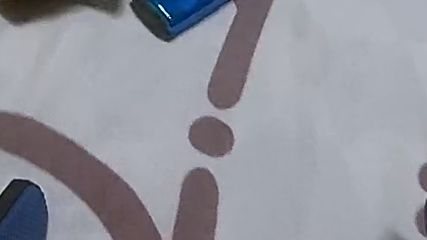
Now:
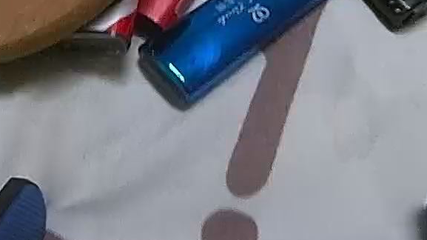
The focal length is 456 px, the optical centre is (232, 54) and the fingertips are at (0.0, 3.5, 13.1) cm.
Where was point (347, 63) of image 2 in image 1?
[305, 12]
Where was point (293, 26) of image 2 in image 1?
out of view
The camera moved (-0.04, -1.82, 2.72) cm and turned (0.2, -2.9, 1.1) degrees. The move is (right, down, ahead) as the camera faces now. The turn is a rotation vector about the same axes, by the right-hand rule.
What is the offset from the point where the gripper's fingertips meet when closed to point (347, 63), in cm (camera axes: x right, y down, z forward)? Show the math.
Same point in image 1: (305, 12)
Lens distortion: small
Without the rotation = (305, 12) rotated by (-0.2, 2.9, -1.1) degrees = (328, 12)
Disparity in y = 12 - 63 = -51 px
Pixels from centre = 12 - 54 = -42 px
Depth = (focal length * move down - pixels from centre * move ahead) / disparity = (456 * (-1.82) - (-42) * 2.72) / (-51) = (-829.92 - (-114.24)) / (-51) = -715.68 / (-51) = 14.0 cm
Right of the camera = (x - centre x) * depth / focal length = (347 - 232) * 14.0 / 456 = 3.5 cm
Down from the camera = (y - centre y) * depth / focal length = (63 - 54) * 14.0 / 456 = 0.3 cm
From the fingertips = (right, down, depth) - fingertips = (3.5, 0.3, 14.0) - (0.0, 3.5, 13.1) = (3.5, -3.2, 0.9) cm
Would closing now pinch that exact spot? no
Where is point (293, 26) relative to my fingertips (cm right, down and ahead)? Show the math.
Same point in image 1: out of view, so can't triangulate
Depth by eye ~ 14.4 cm
Right of the camera = (x - centre x) * depth / focal length = (293 - 232) * 14.4 / 456 = 1.9 cm
Down from the camera = (y - centre y) * depth / focal length = (26 - 54) * 14.4 / 456 = -0.9 cm
From the fingertips = (right, down, depth) - fingertips = (1.9, -0.9, 14.4) - (0.0, 3.5, 13.1) = (1.9, -4.4, 1.3) cm
Would closing now pinch that exact spot? no
